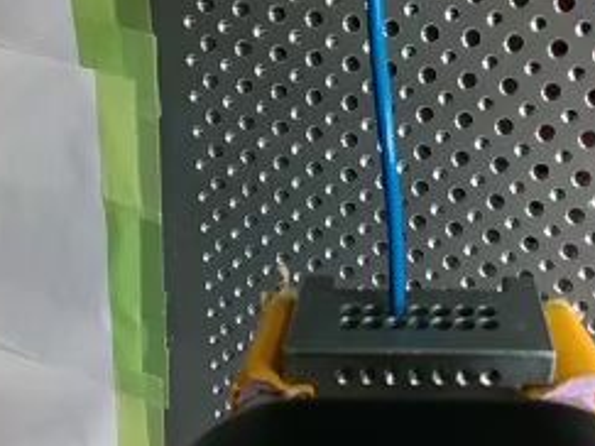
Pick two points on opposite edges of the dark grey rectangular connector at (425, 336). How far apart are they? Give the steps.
True span ~ 4.0 cm
Endpoints: (287, 336), (549, 336)
Span in the image = 549 - 287 = 262 px
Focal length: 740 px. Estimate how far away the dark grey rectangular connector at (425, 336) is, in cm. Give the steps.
Distance = focal length * true span / span in the image = 740 * 4.0 / 262 = 11.3 cm
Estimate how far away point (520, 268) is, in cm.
38.6
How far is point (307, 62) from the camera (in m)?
0.375
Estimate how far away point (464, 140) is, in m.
0.366
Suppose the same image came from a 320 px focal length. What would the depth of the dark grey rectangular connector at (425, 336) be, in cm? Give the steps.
Distance = focal length * true span / span in the image = 320 * 4.0 / 262 = 4.9 cm
